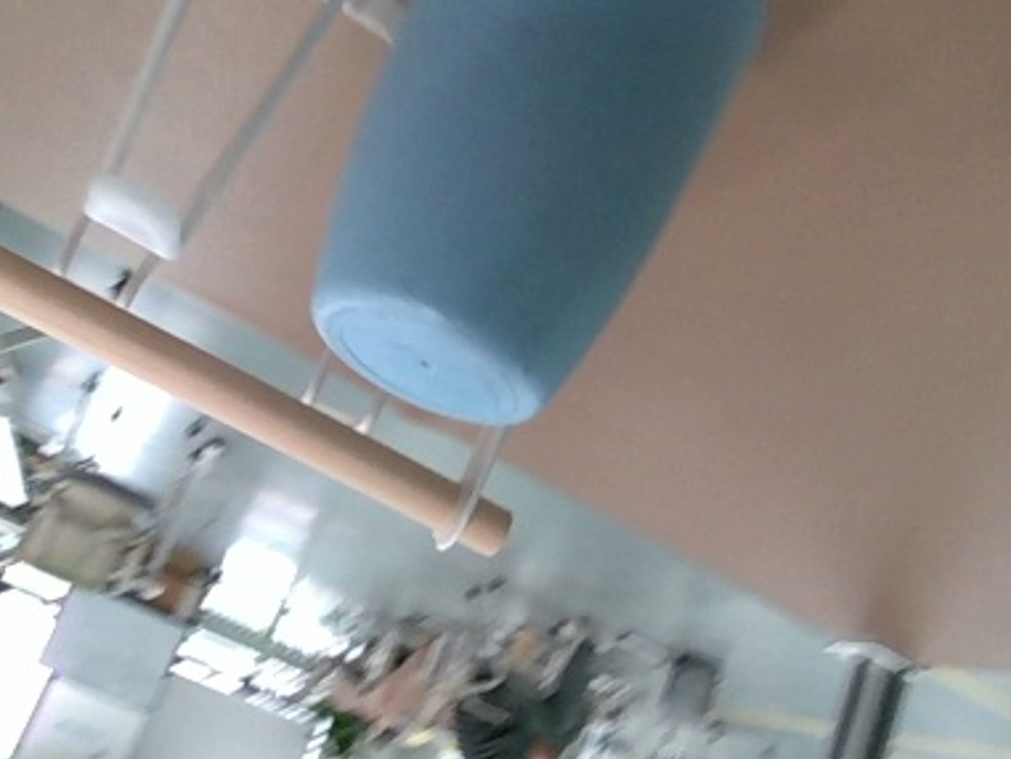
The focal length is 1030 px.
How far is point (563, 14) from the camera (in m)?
0.23
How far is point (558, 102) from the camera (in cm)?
22.5
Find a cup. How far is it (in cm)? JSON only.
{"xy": [532, 131], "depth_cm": 22.5}
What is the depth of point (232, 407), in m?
0.25
